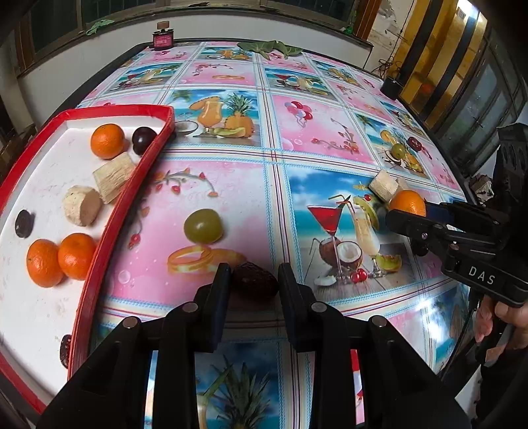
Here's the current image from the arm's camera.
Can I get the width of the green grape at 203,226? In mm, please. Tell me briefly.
The green grape at 203,226 measures 26 mm across.
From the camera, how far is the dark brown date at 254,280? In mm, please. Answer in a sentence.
The dark brown date at 254,280 has a depth from the camera of 111 mm.
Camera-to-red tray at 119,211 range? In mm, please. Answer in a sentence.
In camera coordinates, the red tray at 119,211 has a depth of 114 mm.
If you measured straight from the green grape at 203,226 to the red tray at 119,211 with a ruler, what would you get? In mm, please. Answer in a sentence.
The real-world distance between the green grape at 203,226 and the red tray at 119,211 is approximately 60 mm.
